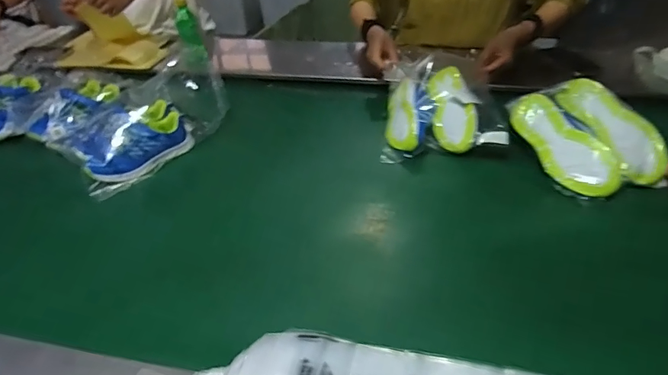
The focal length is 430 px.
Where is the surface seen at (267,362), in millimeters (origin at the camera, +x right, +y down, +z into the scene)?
(-74, 195, 475)

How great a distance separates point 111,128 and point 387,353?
0.675m

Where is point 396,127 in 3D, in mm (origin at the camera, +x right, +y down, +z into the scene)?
(131, -126, 898)

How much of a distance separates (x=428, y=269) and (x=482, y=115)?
0.333 m

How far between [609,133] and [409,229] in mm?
401

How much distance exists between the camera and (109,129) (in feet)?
2.709

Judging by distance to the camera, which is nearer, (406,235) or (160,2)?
(406,235)

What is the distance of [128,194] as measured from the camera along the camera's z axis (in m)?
0.821

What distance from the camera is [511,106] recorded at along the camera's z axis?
2.747 ft

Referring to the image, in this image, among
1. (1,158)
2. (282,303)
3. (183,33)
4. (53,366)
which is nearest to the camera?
(53,366)

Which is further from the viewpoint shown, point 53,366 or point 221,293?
point 221,293

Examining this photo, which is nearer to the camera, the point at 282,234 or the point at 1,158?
the point at 282,234

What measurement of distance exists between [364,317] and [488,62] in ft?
2.095

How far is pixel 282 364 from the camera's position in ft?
1.541

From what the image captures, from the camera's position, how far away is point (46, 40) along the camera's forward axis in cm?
141.3

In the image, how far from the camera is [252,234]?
2.731 feet

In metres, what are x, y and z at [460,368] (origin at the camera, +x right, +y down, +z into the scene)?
(0.137, 0.196, 0.461)

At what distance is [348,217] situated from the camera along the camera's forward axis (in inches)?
34.52

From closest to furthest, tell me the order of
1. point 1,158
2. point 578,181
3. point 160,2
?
point 578,181
point 1,158
point 160,2

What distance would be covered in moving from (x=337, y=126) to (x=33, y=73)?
2.519 feet

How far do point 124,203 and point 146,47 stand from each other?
567 mm

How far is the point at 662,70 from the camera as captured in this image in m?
1.027

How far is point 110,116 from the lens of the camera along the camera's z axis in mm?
832
